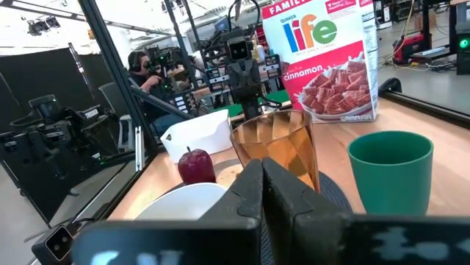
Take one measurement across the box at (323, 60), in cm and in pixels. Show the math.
Physical span ≈ 20.8 cm
Edges: (282, 62), (377, 58)
Apparent span = √((377 - 282)² + (62 - 58)²) = 95 px
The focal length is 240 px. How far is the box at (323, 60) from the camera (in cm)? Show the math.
Depth = focal length × physical span / apparent span = 240 × 20.8 / 95 = 52.5 cm
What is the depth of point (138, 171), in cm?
71.4
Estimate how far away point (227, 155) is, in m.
0.627
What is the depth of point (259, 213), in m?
0.061
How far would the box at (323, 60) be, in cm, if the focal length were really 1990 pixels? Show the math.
Depth = focal length × physical span / apparent span = 1990 × 20.8 / 95 = 435.7 cm
